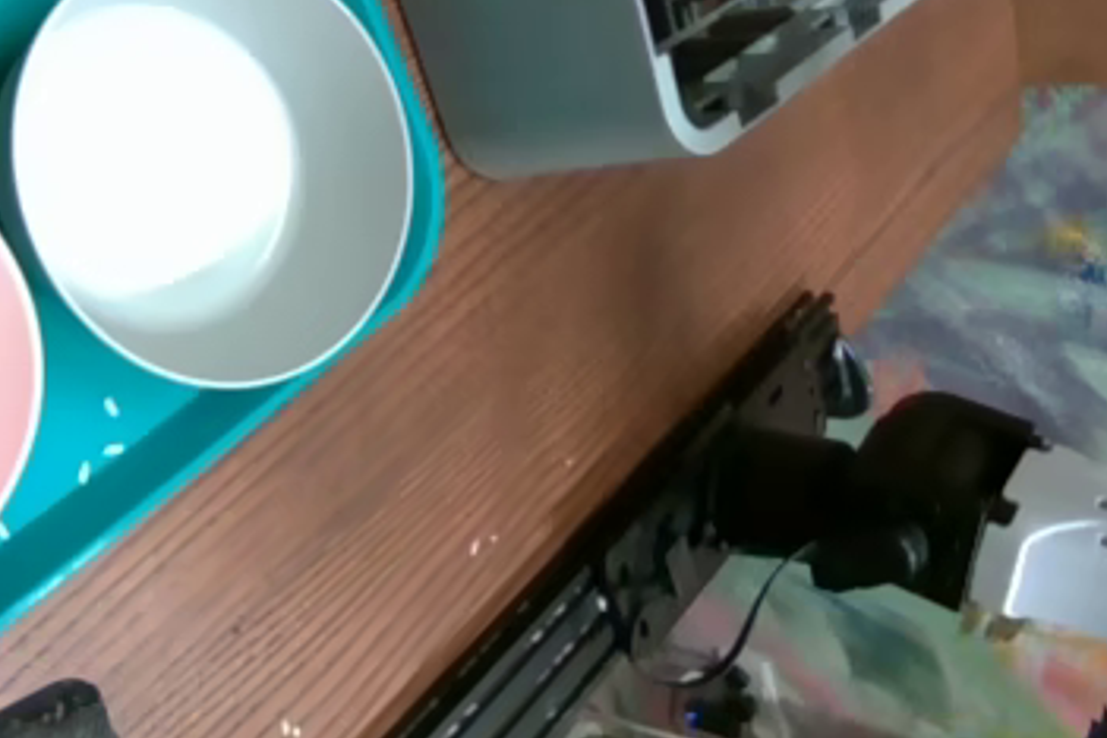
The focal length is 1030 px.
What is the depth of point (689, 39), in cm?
47.6
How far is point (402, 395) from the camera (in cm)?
39.5
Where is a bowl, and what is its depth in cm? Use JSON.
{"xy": [206, 146], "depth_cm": 31.6}
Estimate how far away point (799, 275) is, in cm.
61.3
